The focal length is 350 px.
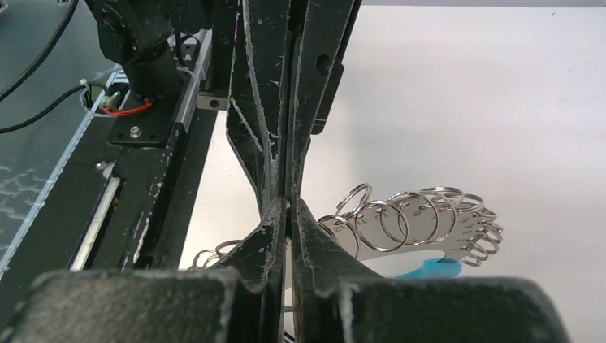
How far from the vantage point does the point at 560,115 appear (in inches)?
17.48

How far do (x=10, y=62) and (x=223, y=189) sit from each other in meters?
0.419

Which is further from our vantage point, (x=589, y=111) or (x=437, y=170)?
(x=589, y=111)

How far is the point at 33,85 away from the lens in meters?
0.470

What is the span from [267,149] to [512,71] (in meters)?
0.479

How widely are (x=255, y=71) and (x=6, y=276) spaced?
12.86 inches

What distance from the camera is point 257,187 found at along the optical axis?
0.179 metres

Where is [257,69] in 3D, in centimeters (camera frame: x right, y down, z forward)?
(-2.0, -4.6, 15.5)

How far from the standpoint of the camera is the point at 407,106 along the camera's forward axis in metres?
0.452

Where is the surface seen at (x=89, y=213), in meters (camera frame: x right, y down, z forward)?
(-0.220, 0.043, 0.352)

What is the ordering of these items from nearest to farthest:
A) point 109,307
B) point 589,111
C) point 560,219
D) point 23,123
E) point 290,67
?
1. point 109,307
2. point 290,67
3. point 560,219
4. point 23,123
5. point 589,111

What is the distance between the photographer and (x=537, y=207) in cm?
36.2

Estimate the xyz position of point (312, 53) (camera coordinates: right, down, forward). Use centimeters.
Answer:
(0.4, -5.4, 15.9)

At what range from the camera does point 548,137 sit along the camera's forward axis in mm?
421

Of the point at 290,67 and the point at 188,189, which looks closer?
the point at 290,67

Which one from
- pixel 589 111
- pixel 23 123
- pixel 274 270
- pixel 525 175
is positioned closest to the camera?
pixel 274 270

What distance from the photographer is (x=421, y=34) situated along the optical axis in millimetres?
553

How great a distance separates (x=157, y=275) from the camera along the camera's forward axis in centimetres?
3.4

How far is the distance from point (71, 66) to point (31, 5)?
24.0 centimetres

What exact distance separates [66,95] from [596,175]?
64.9cm

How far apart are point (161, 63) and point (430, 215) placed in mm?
373

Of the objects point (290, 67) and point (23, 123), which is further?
point (23, 123)

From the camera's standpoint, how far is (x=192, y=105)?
46.3 cm
